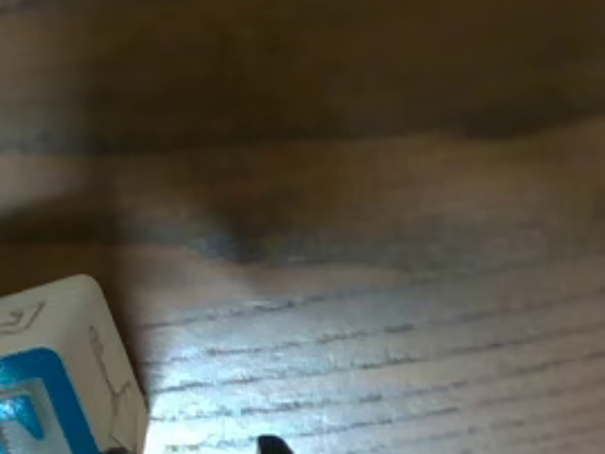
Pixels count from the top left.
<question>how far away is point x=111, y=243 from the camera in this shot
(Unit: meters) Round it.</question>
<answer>about 0.12 m</answer>
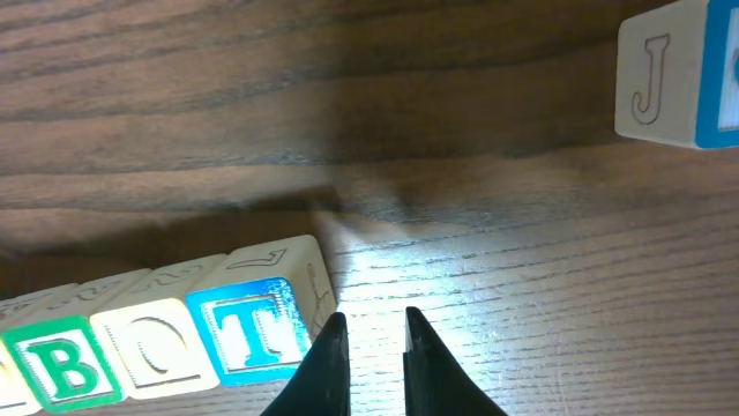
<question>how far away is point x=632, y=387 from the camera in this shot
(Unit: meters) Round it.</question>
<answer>about 0.13 m</answer>
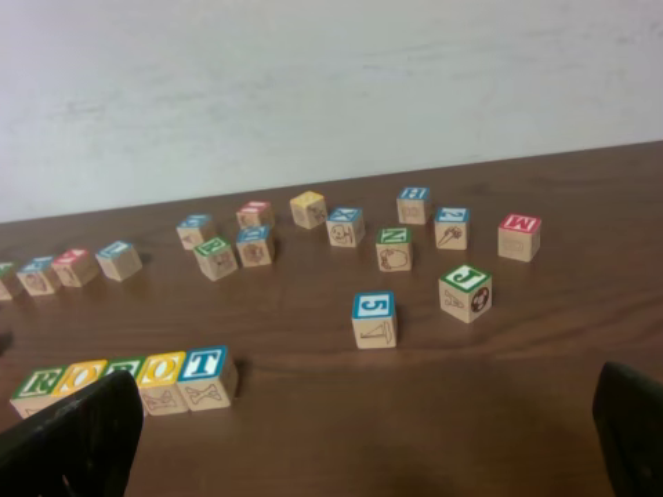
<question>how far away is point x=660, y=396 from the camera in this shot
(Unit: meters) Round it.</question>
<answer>about 0.07 m</answer>
